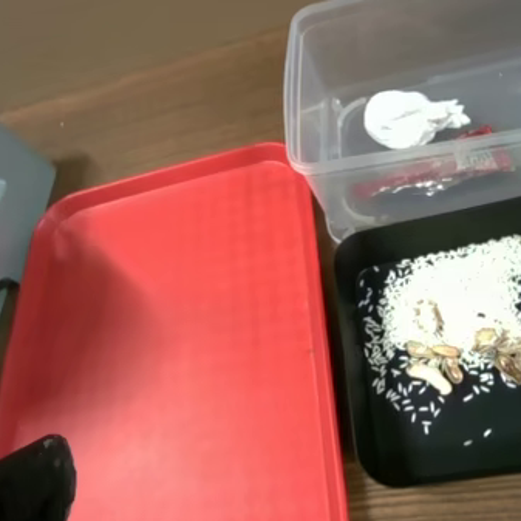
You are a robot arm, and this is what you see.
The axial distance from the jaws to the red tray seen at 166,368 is 11.0 inches.
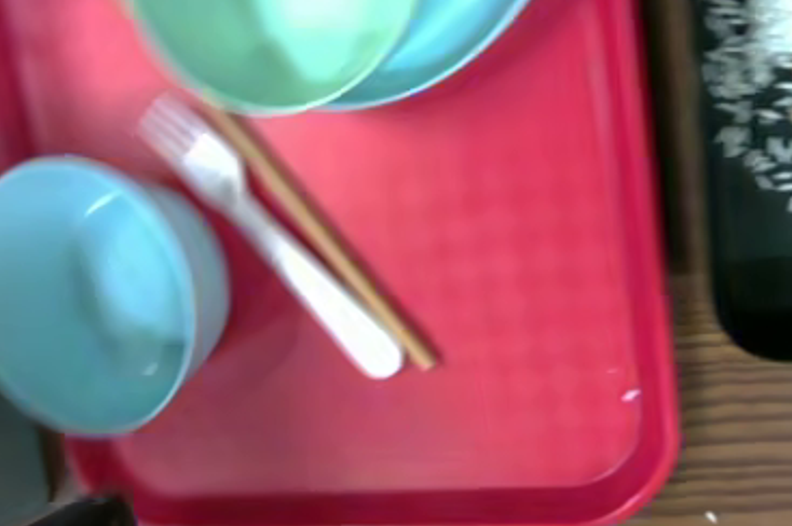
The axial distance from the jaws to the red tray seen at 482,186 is 8.2 inches.
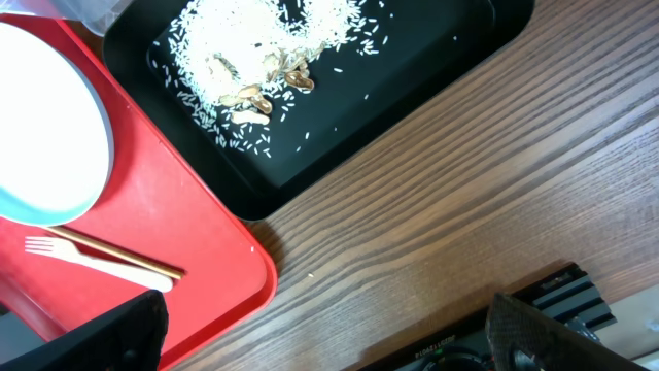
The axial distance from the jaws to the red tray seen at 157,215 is 8.7 inches.
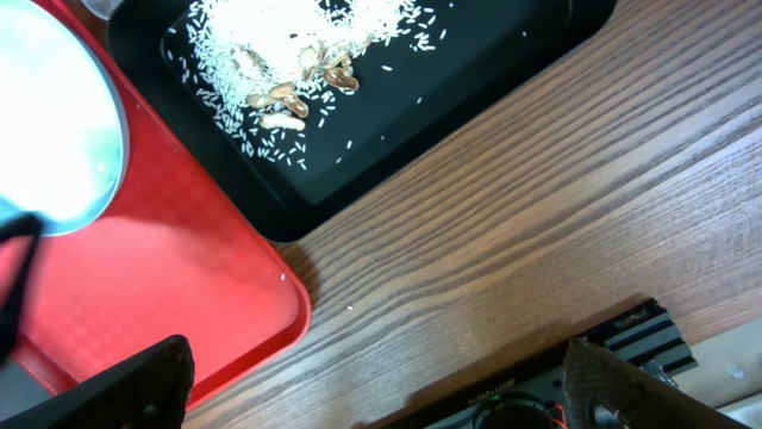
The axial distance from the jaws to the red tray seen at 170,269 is 8.6 inches.
